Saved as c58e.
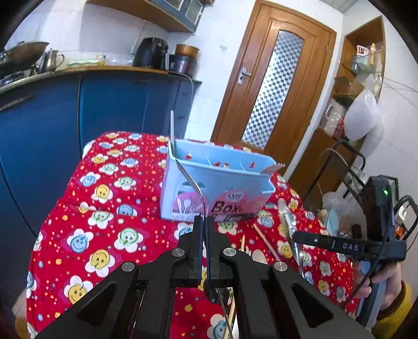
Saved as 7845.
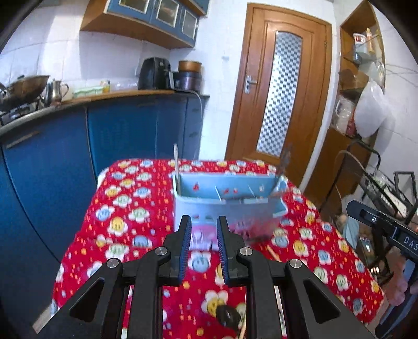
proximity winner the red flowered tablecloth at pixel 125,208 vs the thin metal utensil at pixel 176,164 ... the thin metal utensil
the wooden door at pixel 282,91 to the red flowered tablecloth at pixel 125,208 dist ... 1529 mm
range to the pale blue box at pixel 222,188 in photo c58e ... 221 mm
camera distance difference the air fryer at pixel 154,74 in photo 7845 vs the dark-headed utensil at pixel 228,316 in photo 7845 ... 815 mm
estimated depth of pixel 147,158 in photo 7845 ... 961 mm
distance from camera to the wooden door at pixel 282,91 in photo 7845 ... 1206 mm
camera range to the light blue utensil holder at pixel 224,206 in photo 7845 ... 201 mm
